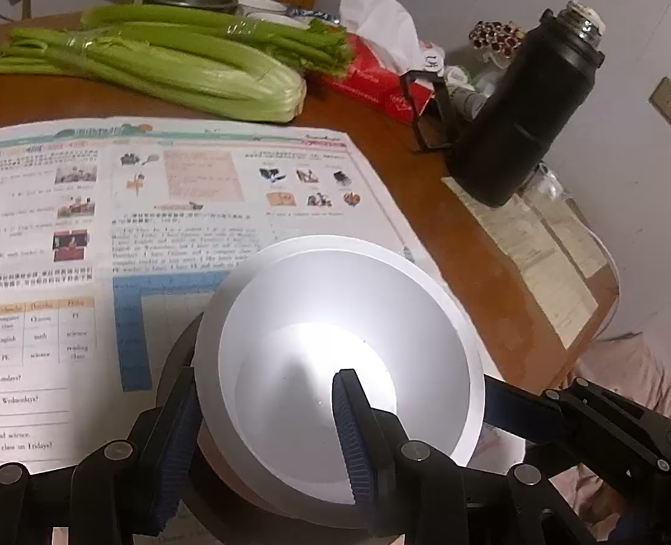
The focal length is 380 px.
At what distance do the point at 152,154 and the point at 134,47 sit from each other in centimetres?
14.8

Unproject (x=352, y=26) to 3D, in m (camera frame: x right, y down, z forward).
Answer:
(0.038, -0.344, 0.454)

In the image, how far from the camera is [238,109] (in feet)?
1.158

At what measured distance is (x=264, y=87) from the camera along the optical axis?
344mm

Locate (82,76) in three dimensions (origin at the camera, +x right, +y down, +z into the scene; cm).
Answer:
(-27.6, -23.0, 31.8)

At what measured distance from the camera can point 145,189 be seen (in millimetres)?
256

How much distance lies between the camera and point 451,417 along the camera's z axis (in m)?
0.136

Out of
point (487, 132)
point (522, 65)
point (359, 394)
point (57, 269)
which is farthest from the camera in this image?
point (487, 132)

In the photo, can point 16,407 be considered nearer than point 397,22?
Yes

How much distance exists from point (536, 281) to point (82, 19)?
2.383 ft

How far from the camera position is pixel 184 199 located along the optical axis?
26.8 centimetres

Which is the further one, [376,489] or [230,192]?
[230,192]

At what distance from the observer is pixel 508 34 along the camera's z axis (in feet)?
1.972

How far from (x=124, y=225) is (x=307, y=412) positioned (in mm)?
180

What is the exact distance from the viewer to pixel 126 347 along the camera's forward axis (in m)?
0.184

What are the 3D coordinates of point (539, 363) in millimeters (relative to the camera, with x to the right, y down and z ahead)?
(206, 87, 332)

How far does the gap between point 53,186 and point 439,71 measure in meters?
0.616

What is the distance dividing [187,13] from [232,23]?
71 millimetres

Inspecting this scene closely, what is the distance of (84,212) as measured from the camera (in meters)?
0.223

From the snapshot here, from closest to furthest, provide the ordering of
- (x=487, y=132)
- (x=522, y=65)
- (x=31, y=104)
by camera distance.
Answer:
(x=31, y=104) < (x=522, y=65) < (x=487, y=132)

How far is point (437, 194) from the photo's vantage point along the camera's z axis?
1.419ft

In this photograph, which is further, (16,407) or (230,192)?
(230,192)

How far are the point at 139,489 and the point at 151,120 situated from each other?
34.6 cm
